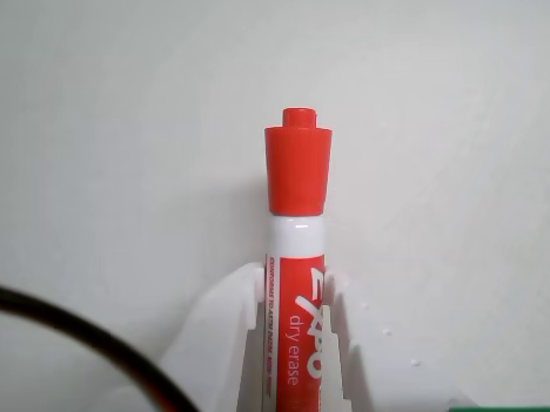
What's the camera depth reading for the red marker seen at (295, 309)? 0.131 m
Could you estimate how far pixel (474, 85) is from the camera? 0.167 m
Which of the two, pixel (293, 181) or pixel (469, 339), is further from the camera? pixel (469, 339)
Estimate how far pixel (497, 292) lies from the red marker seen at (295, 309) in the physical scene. 0.089 m
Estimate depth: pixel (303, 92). 0.173 m
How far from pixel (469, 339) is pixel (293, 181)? 0.101 m
